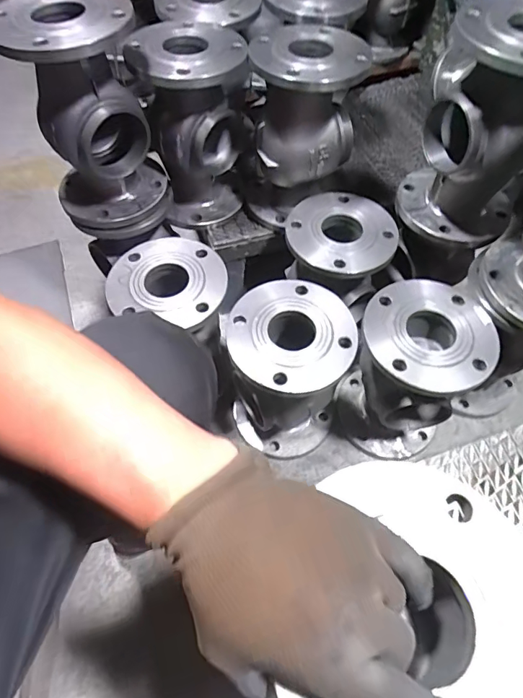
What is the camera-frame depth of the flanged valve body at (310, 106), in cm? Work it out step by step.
Edge pixels: (295, 24), (295, 187)
True size across the line of sight: about 25.6 cm
Size in the image = 187 - 24 = 163 px
Focal length: about 460 px
Depth = focal length * true size / size in the image = 460 * 25.6 / 163 = 72.2 cm
